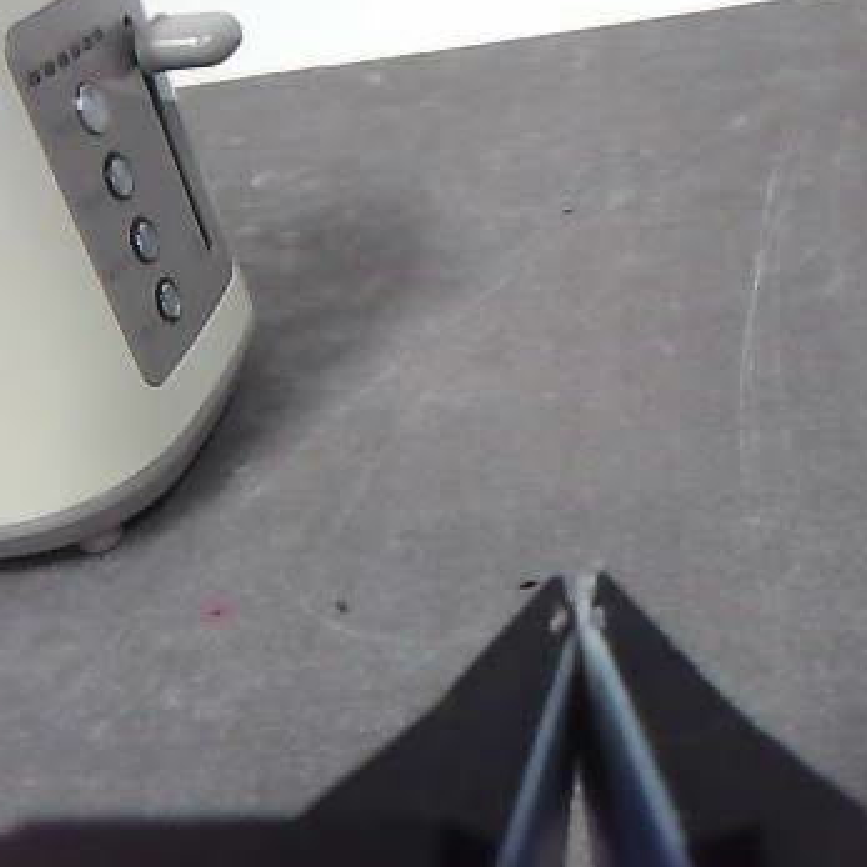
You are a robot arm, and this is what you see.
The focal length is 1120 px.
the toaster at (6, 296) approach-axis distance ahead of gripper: 18.5cm
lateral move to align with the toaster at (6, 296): Left: 15.3cm
